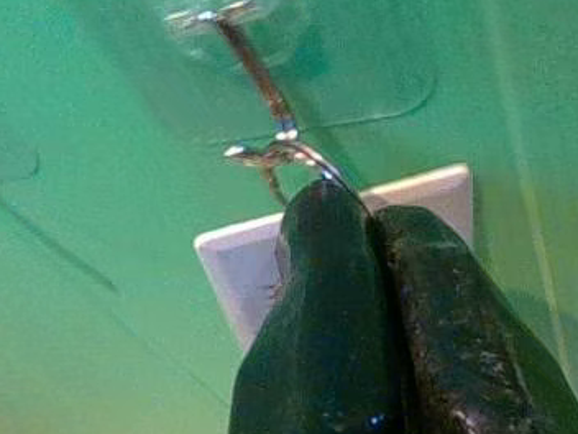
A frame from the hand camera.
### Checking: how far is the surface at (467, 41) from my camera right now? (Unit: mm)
107 millimetres

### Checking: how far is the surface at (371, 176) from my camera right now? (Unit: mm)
132 millimetres

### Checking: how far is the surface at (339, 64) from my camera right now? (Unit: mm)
116 millimetres

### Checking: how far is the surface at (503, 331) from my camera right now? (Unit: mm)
67 millimetres

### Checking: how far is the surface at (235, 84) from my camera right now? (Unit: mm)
125 millimetres

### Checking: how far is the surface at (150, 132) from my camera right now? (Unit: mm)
143 millimetres

